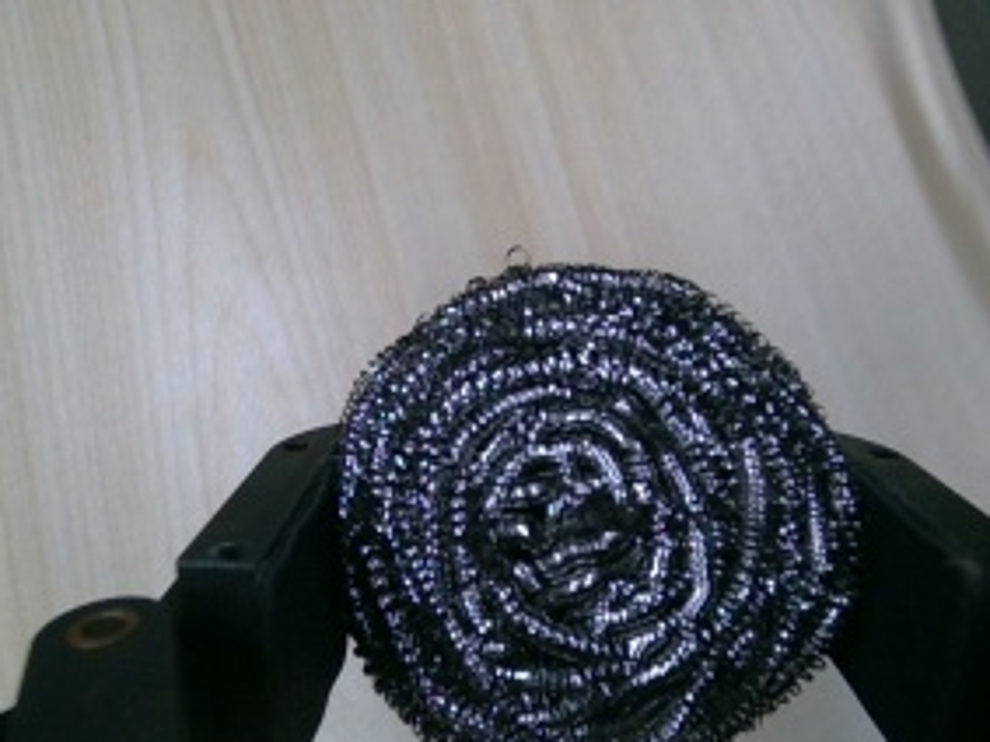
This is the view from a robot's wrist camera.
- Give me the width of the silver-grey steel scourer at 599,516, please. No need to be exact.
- about 0.05 metres
